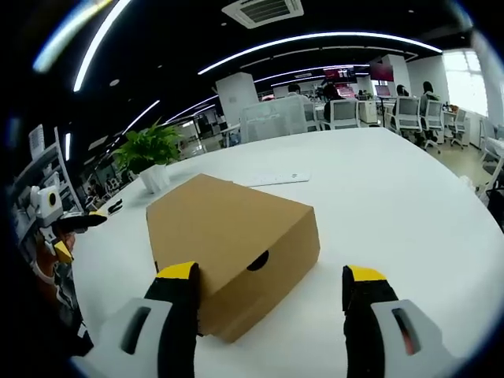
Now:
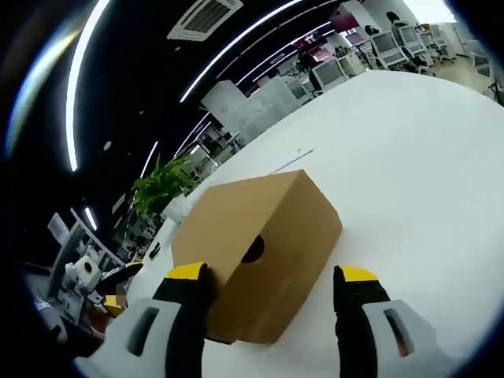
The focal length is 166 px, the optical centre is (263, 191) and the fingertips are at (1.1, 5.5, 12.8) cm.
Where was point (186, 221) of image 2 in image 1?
[168, 198]
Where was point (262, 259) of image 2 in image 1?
[262, 269]
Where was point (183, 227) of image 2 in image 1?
[166, 203]
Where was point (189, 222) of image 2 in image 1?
[174, 200]
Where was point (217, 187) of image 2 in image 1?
[213, 178]
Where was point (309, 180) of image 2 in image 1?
[313, 216]
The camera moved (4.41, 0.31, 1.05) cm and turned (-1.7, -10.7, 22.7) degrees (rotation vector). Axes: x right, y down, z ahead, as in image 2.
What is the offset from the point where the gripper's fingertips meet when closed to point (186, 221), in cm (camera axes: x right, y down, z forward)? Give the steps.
Match in image 1: (168, 198)
Lens distortion: too large to triangulate
Estimated depth ≈ 31.8 cm
Right of the camera ≈ -16.4 cm
Down from the camera ≈ 6.3 cm
From the fingertips = (right, down, depth) - fingertips = (-16.4, 6.3, 31.8) - (1.1, 5.5, 12.8) = (-17.5, 0.8, 19.0) cm
Would closing now pinch that exact spot? no
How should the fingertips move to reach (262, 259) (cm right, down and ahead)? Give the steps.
Match in image 1: (262, 269)
Lens distortion: small
With the camera's turn undone = (262, 269) rotated by (1.7, 10.7, -22.7) degrees = (322, 254)
Disparity in x = 322 - 262 = 60 px
Pixels from centre = 322 - 263 = 59 px
Depth = (focal length * move right - pixels from centre * move ahead) / disparity = (166 * 4.41 - 59 * 1.05) / 60 = (732.06 - 61.95) / 60 = 670.11 / 60 = 11.2 cm
Right of the camera ≈ -0.1 cm
Down from the camera ≈ 4.9 cm
From the fingertips = (right, down, depth) - fingertips = (-0.1, 4.9, 11.2) - (1.1, 5.5, 12.8) = (-1.2, -0.6, -1.6) cm
Would closing now pinch that exact spot? yes
